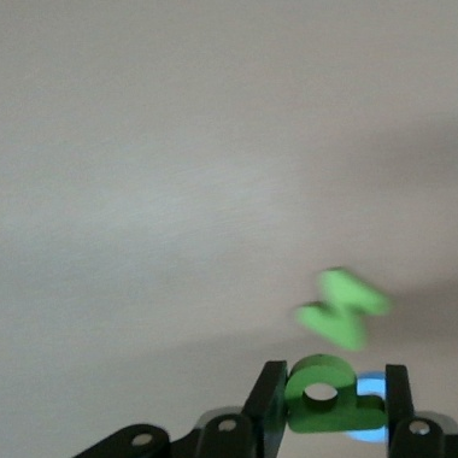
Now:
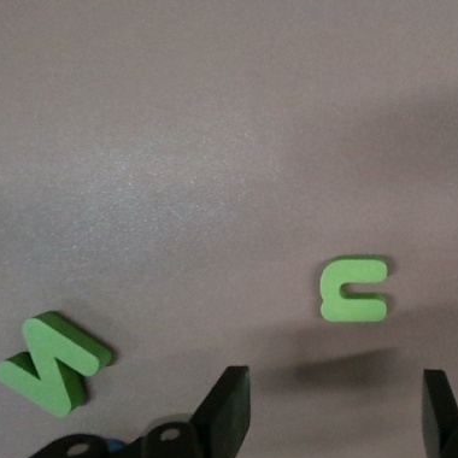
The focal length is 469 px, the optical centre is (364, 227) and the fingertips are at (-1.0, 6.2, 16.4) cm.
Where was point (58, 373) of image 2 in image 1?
[350, 314]
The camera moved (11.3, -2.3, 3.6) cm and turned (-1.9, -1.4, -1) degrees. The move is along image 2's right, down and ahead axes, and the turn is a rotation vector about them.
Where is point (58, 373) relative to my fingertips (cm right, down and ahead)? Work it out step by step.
Match in image 1: (350, 314)
Lens distortion: small
Corrected for the turn = (350, 314) rotated by (1.9, 1.4, 1) degrees = (360, 298)
Parallax in x = 360 - 58 = 302 px
Pixels from centre = 360 - 364 = -4 px
Depth = (focal length × move right - pixels from centre × move ahead) / parallax = (469 × 11.3 - (-4) × 3.6) / 302 = (5299.7 - (-14.4)) / 302 = 5314.1 / 302 = 17.6 cm
Right of the camera ≈ -11.6 cm
Down from the camera ≈ 5.6 cm
From the fingertips = (right, down, depth) - fingertips = (-11.6, 5.6, 17.6) - (-1.0, 6.2, 16.4) = (-10.6, -0.6, 1.2) cm
Between the fingers? no
